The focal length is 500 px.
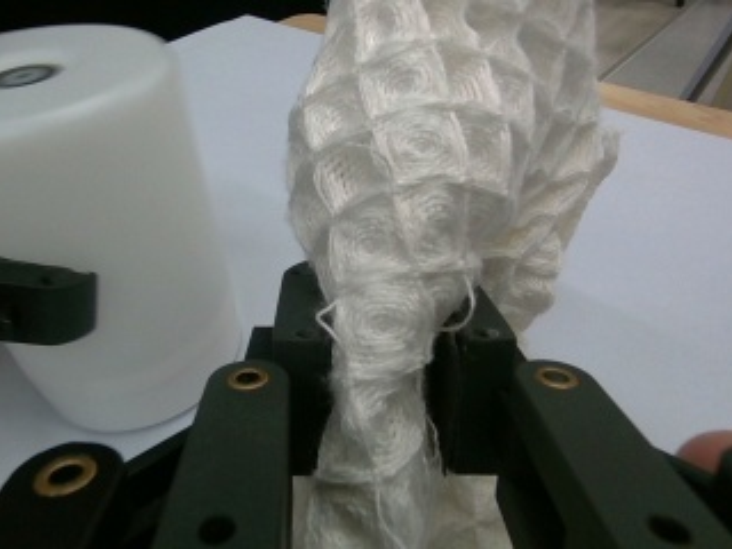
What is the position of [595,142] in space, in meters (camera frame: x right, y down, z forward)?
(0.044, -0.025, 0.099)

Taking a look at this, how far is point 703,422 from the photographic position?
0.189 meters

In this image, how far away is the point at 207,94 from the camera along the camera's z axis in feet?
1.335

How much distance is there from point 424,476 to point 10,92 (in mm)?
140

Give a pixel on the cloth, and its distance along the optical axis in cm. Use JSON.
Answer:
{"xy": [433, 193], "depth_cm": 7.4}

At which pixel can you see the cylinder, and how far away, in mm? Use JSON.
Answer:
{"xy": [65, 218], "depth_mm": 131}

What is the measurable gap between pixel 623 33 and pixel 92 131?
2874 millimetres

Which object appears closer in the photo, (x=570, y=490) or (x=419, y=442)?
(x=570, y=490)

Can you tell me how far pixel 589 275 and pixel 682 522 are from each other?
0.691 ft

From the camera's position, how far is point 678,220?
275mm

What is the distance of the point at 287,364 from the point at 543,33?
0.223 ft

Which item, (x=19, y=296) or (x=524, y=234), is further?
(x=19, y=296)

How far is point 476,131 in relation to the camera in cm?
7.6

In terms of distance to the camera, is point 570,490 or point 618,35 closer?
point 570,490

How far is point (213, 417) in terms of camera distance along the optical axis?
0.062 meters

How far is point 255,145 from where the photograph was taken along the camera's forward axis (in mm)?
342

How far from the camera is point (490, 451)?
0.082 m

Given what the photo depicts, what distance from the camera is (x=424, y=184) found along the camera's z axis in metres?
0.074

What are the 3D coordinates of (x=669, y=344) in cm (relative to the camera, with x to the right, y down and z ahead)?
(12.6, 2.9, 21.5)
